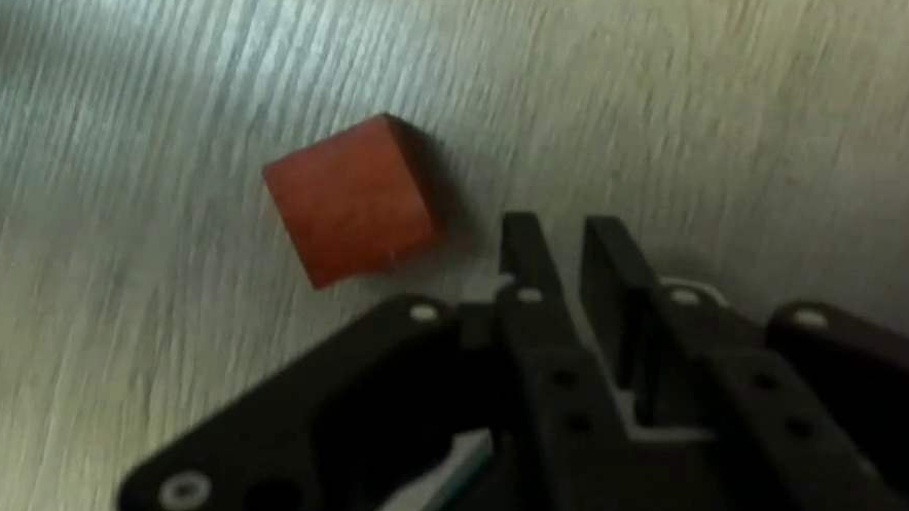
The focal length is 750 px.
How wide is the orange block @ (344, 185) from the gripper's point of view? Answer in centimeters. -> 3.9 centimeters
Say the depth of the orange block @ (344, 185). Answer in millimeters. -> 204 millimeters
